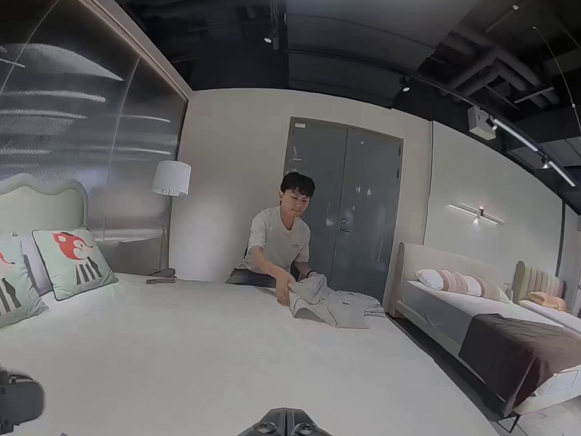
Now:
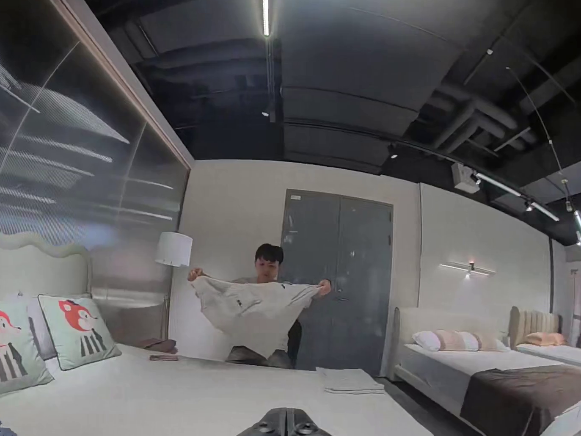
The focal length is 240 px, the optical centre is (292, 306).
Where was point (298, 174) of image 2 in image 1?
[302, 102]
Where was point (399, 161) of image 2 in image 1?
[412, 96]
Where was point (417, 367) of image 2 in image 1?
[418, 304]
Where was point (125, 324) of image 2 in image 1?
[123, 257]
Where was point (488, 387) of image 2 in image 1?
[490, 328]
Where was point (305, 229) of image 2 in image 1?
[309, 157]
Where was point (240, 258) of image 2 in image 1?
[242, 186]
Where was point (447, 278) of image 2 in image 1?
[455, 220]
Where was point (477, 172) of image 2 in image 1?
[494, 118]
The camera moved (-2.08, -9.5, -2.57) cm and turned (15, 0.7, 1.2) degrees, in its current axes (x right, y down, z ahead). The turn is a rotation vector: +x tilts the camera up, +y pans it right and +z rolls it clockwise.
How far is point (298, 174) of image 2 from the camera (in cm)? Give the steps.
Match in image 1: (302, 102)
Lens distortion: too large to triangulate
Depth ≈ 284.0 cm
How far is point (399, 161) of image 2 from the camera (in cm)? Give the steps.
Match in image 1: (412, 96)
Lens distortion: too large to triangulate
Depth ≈ 289.0 cm
